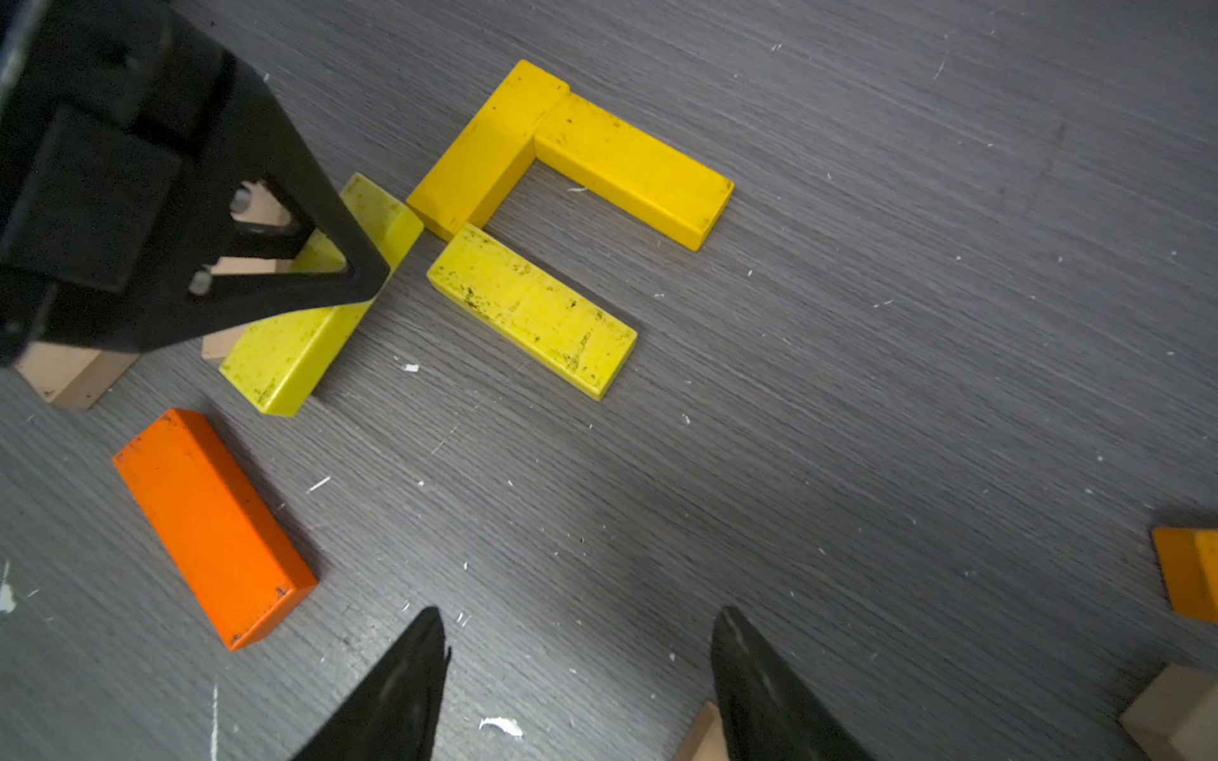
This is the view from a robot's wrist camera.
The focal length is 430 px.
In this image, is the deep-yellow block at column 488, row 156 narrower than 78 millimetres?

Yes.

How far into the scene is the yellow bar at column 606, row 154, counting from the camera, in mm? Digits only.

194

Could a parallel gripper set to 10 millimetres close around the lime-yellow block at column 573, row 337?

No.

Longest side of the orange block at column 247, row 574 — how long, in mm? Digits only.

90

